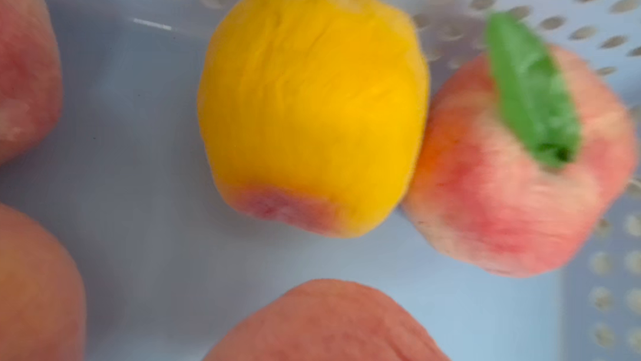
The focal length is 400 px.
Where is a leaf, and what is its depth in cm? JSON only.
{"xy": [535, 104], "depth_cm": 11.5}
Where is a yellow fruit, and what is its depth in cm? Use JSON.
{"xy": [316, 70], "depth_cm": 9.9}
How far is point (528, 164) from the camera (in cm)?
11.8
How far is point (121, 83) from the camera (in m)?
0.148
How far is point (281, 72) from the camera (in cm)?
9.9
